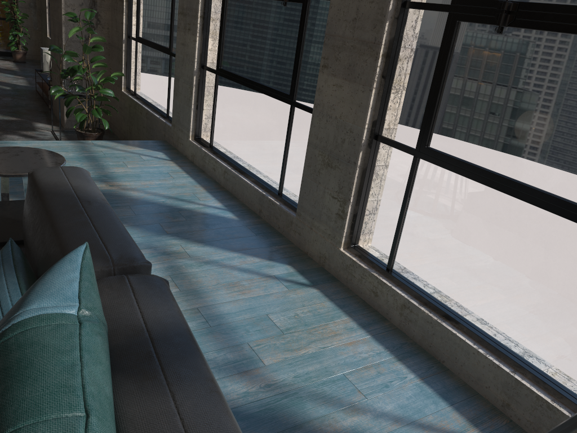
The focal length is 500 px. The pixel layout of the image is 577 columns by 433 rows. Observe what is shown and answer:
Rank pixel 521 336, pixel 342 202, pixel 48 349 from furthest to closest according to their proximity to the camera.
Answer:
pixel 342 202 > pixel 521 336 > pixel 48 349

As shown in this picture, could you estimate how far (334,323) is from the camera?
7.79ft

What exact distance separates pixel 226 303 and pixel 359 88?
1.25 meters

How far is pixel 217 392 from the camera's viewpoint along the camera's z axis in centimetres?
89

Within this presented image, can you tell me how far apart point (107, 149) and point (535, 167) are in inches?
142

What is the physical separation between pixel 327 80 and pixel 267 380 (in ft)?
5.28

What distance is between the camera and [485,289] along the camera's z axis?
2.06m

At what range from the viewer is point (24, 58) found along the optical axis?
10.9 meters

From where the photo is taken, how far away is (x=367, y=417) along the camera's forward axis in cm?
183

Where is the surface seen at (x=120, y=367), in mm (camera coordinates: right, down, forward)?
(-305, 275, 907)

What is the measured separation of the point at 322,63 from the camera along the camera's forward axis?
2744 mm

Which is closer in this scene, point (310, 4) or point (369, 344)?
point (369, 344)

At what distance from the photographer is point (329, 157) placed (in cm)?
275

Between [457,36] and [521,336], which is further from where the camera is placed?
[457,36]

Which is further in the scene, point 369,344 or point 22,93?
point 22,93

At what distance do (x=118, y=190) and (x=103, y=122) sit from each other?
2.33 metres

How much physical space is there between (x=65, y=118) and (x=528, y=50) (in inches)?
238

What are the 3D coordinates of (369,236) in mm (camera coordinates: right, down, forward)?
(428, 106, 2644)

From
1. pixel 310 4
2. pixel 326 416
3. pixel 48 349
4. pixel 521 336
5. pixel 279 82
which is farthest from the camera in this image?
pixel 279 82

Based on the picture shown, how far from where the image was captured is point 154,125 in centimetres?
524

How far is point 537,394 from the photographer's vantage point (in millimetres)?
1829

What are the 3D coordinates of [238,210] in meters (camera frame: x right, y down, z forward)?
(-0.36, -0.05, 3.53)

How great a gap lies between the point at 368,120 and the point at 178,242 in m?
1.29
